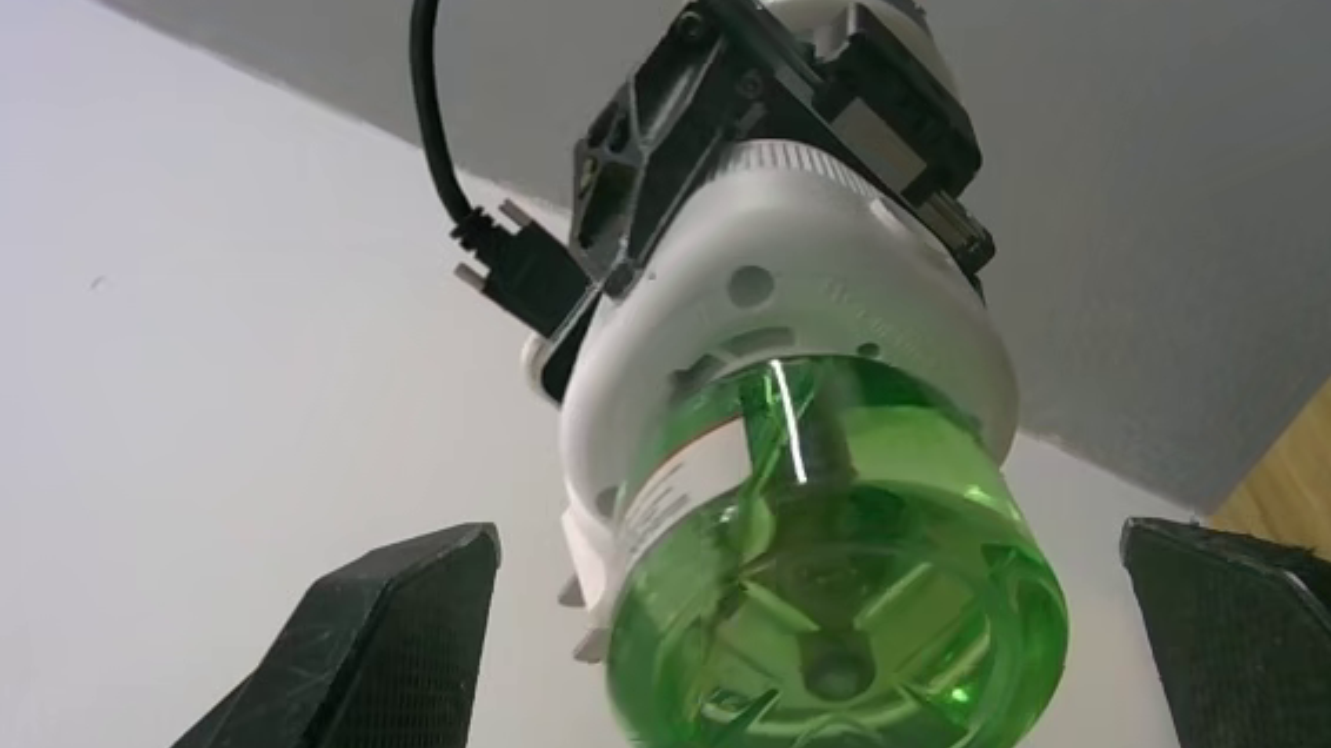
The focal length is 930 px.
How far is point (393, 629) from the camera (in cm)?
7.3
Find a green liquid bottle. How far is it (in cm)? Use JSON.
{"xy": [840, 619], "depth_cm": 9.7}
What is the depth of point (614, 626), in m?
0.095
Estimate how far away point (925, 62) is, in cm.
17.1
